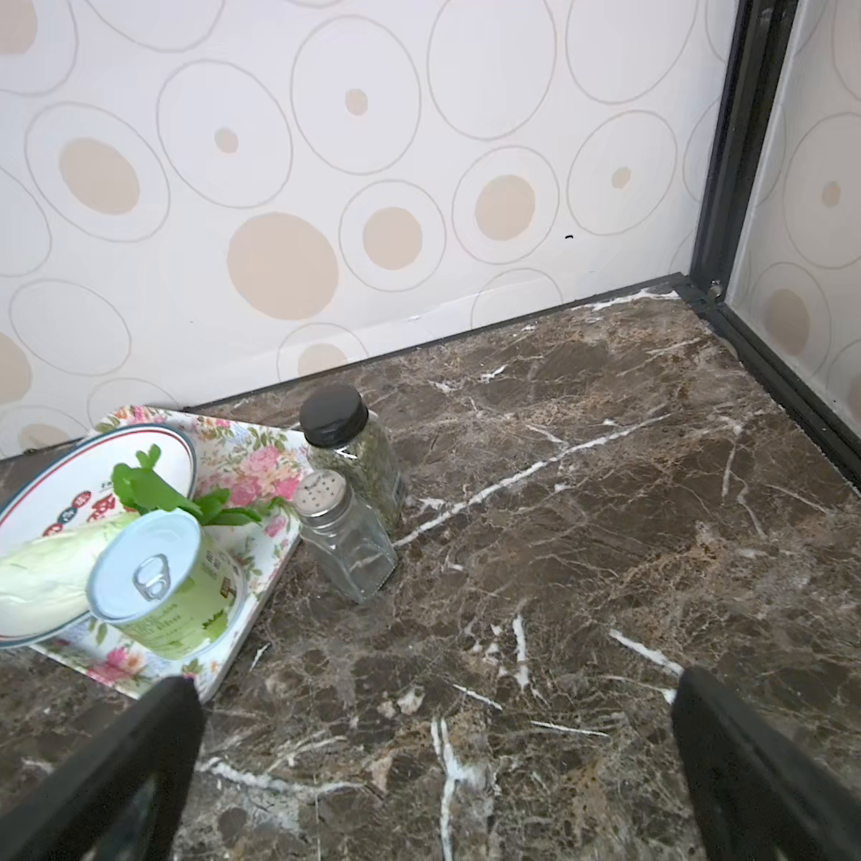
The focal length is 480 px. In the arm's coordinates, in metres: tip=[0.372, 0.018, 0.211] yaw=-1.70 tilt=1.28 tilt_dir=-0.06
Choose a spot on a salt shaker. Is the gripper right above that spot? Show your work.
Salt shaker: at (344, 535)
Going straight down, the gripper lands at: (525, 852)
Offset right in the picture: about -0.083 m
Offset up in the picture: about 0.131 m
Picture right, in the arm's axes = (cos(yaw), sin(yaw)) = (cos(-1.70), sin(-1.70)) = (-0.129, -0.992)
Picture up, in the arm's axes = (-sin(yaw), cos(yaw)) = (0.992, -0.129)
Move = offset right * picture right + offset up * picture up = -0.083 * (-0.129, -0.992) + 0.131 * (0.992, -0.129) = (0.141, 0.065) m
New position = tip + move = (0.372, 0.018) + (0.141, 0.065) = (0.513, 0.083) m
Distance to move = sqrt(0.141^2 + 0.065^2) = 0.155 m
Lined up (within 0.02 m)? 0.155 >= 0.02, so no
